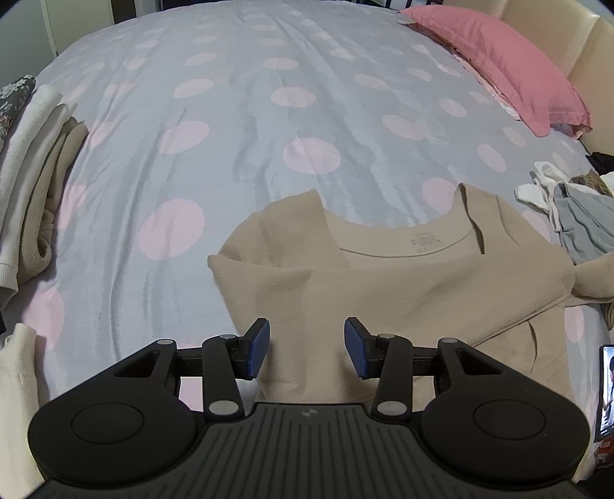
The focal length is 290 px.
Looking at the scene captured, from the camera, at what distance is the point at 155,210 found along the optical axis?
0.904ft

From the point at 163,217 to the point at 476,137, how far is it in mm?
532

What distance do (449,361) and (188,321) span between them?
0.687ft

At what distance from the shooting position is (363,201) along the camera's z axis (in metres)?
0.32

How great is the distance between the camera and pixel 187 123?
1.164 feet

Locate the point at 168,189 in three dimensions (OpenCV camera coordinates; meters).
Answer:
(-0.160, -0.074, 0.291)

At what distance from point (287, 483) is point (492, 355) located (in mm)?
274

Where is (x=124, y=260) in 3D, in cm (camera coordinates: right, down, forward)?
(-18.4, 0.6, 24.2)

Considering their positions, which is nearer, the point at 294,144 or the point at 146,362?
the point at 146,362

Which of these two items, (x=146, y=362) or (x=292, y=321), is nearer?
(x=146, y=362)

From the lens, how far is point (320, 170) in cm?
33.1

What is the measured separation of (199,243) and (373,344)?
21.0cm

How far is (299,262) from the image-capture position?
0.831 ft

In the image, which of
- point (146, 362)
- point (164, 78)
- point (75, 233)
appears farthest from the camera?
point (164, 78)

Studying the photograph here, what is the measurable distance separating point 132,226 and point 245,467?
11.42 inches

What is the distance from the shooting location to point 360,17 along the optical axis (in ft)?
2.68

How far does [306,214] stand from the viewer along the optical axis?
0.909 ft

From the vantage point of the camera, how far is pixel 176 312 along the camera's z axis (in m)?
0.23

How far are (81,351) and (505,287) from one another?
1.411 ft

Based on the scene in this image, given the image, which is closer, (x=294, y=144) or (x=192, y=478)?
(x=192, y=478)

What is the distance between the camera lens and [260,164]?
1.065 feet

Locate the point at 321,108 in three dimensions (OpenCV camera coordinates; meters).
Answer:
(0.020, -0.230, 0.406)

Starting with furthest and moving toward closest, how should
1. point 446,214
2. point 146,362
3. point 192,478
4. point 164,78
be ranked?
1. point 164,78
2. point 446,214
3. point 146,362
4. point 192,478
